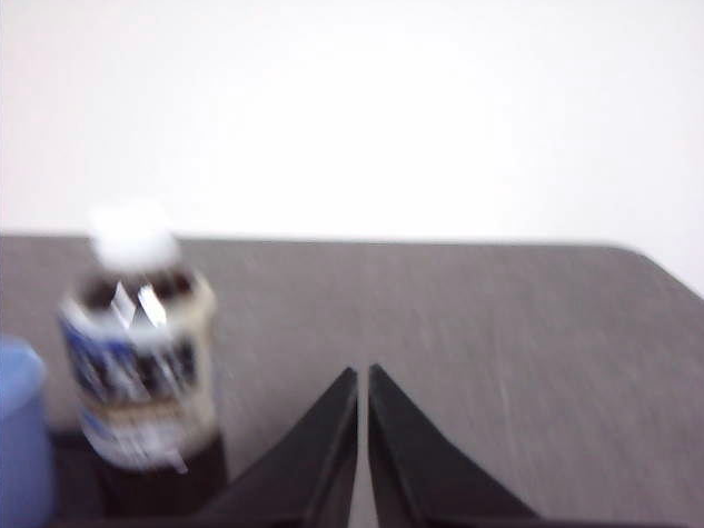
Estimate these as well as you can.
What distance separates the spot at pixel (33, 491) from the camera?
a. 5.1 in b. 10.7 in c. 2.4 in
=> b
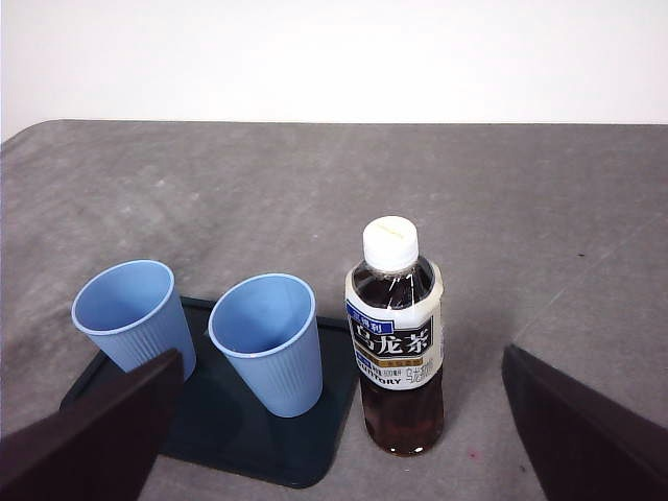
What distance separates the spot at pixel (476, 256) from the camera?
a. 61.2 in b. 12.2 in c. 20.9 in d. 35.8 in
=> c
